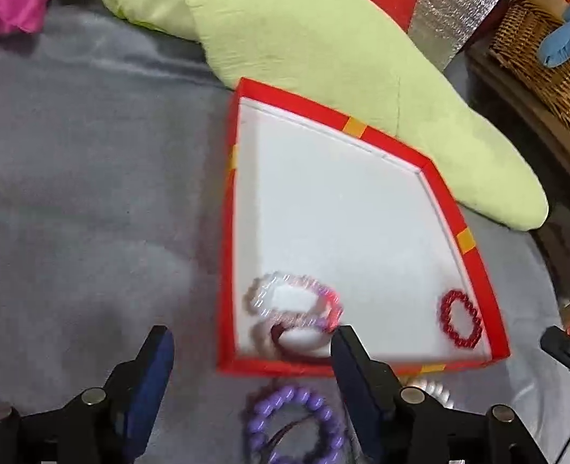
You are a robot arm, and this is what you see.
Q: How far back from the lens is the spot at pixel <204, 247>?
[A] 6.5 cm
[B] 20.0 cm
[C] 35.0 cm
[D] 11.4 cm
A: [B]
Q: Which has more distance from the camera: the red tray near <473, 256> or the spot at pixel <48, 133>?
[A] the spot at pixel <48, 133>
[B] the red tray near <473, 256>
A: [B]
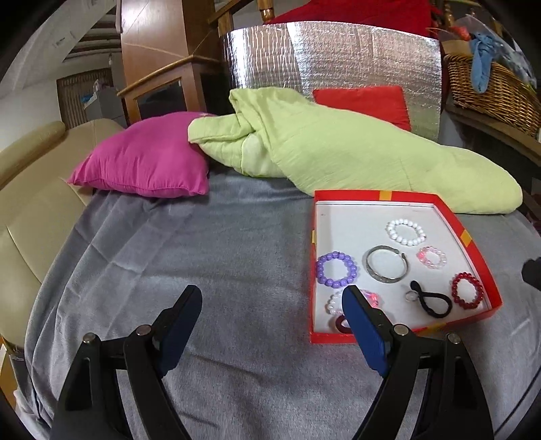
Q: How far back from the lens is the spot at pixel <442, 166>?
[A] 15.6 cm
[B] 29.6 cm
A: [B]
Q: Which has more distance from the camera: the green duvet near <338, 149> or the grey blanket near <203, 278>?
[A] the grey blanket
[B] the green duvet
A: [B]
